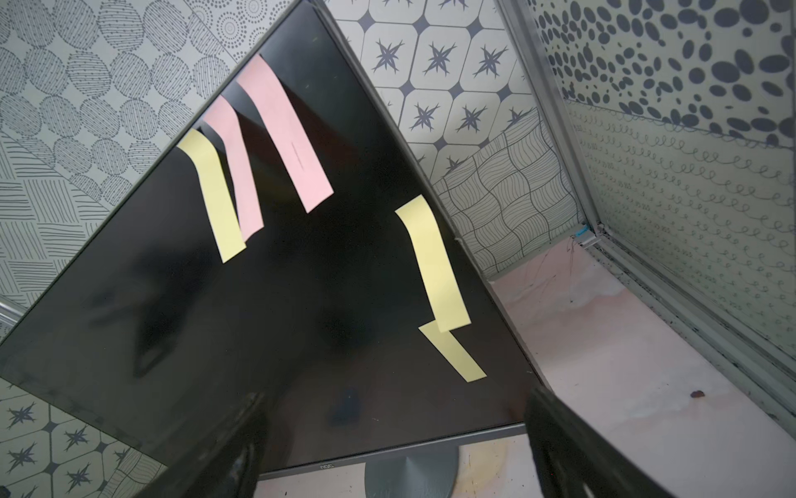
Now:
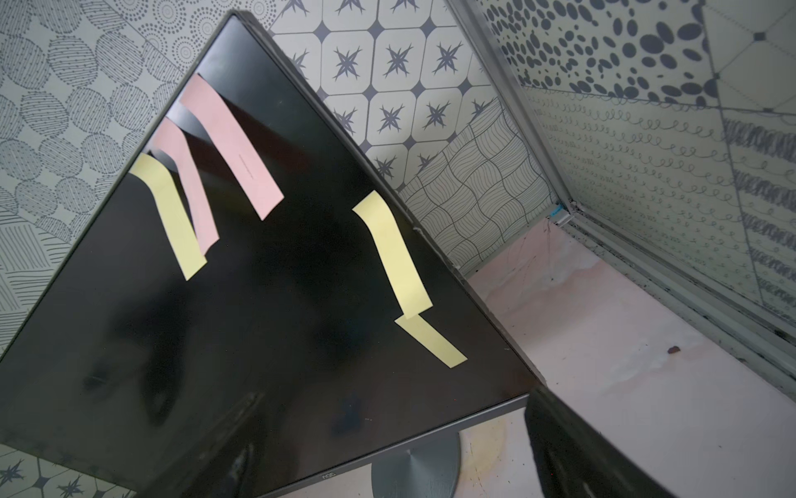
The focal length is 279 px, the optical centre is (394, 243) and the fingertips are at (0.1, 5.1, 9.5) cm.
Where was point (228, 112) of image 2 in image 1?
[286, 99]
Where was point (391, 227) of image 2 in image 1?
[433, 235]
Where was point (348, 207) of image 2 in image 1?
[391, 208]
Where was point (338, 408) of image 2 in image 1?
[337, 398]
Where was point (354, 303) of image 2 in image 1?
[365, 296]
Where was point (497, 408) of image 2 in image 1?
[504, 429]
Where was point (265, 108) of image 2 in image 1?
[322, 99]
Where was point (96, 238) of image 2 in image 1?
[134, 206]
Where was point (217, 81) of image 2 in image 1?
[279, 65]
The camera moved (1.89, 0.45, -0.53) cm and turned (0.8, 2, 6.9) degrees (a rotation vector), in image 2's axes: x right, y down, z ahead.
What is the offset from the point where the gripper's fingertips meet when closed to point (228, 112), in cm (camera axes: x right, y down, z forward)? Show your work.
Match in image 1: (286, 99)
Lens distortion: small
Without the rotation = (286, 99) rotated by (-0.8, -2, -6.9) degrees = (259, 116)
Parallax in x = 259 − 228 = 31 px
Pixels from centre = 259 − 394 = -135 px
Depth = (focal length × move right − pixels from centre × move ahead) ÷ parallax = (279 × 1.89 − (-135) × (-0.53)) ÷ 31 = (527.31 − 71.55) ÷ 31 = 455.76 ÷ 31 = 14.7 cm
Right of the camera ≈ -8.8 cm
Down from the camera ≈ -6.4 cm
From the fingertips = (right, down, depth) − fingertips = (-8.8, -6.4, 14.7) − (0.1, 5.1, 9.5) = (-8.9, -11.5, 5.2) cm
If I closed now, would that point be between the fingertips? no
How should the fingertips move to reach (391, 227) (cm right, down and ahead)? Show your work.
Match in image 1: (433, 235)
Lens distortion: small
Without the rotation = (433, 235) rotated by (-0.8, -2, -6.9) degrees = (422, 235)
Parallax in x = 422 − 391 = 31 px
Pixels from centre = 422 − 394 = 28 px
Depth = (focal length × move right − pixels from centre × move ahead) ÷ parallax = (279 × 1.89 − 28 × (-0.53)) ÷ 31 = (527.31 − (-14.84)) ÷ 31 = 542.15 ÷ 31 = 17.5 cm
Right of the camera = (x − centre x) × depth ÷ focal length = (391 − 394) × 17.5 ÷ 279 = -0.2 cm
Down from the camera = (y − centre y) × depth ÷ focal length = (227 − 243) × 17.5 ÷ 279 = -1.0 cm
From the fingertips = (right, down, depth) − fingertips = (-0.2, -1.0, 17.5) − (0.1, 5.1, 9.5) = (-0.3, -6.1, 8.0) cm
If I closed now, would that point be between the fingertips? no
